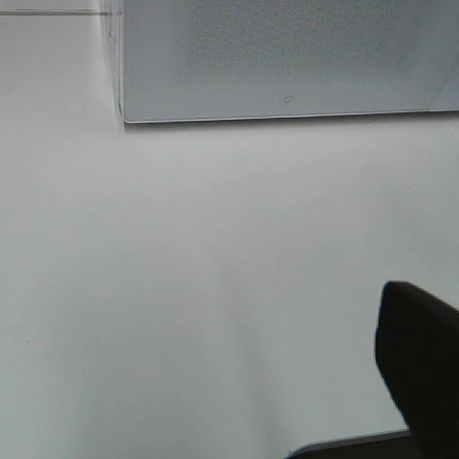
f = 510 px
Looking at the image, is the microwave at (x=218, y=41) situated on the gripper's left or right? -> Right
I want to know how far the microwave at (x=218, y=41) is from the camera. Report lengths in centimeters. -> About 44.6 cm
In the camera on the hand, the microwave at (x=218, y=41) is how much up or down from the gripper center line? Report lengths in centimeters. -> 3.5 cm up
